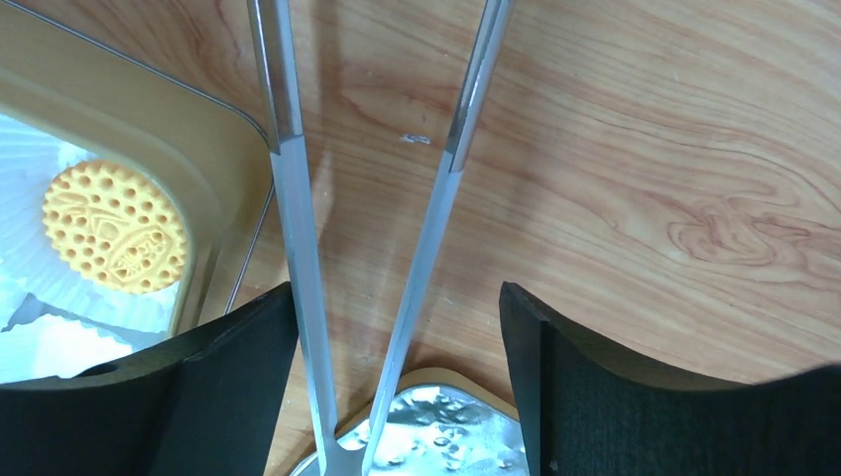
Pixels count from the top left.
depth of the cookie
(in centimeters) Format: JSON Answer: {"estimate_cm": 13.8}
Relative to the gripper, how far over to the left or right is the cookie, in centimeters? Format: JSON Count right as positive. Answer: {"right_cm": -9.3}
